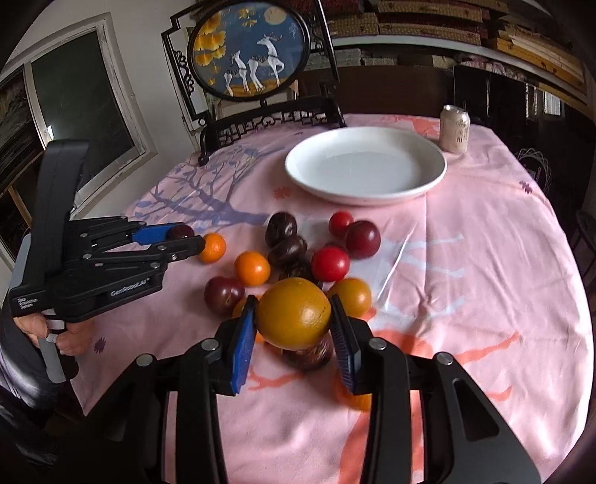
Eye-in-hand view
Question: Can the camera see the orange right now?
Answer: yes

